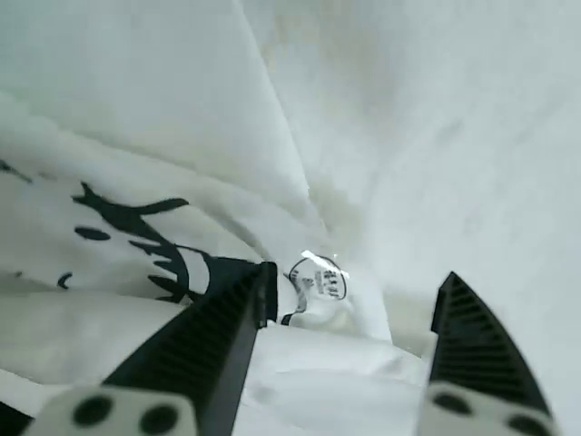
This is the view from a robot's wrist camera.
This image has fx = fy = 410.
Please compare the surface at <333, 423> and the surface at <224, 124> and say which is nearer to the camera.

surface at <224, 124>

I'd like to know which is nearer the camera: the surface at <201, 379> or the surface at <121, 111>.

surface at <201, 379>

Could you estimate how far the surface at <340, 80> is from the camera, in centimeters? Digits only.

14.0

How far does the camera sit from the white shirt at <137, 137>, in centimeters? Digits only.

15.3

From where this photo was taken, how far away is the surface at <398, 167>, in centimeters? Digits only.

15.3

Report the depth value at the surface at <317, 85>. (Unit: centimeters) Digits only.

14.1

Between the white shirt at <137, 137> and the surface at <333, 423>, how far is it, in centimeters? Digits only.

17.5

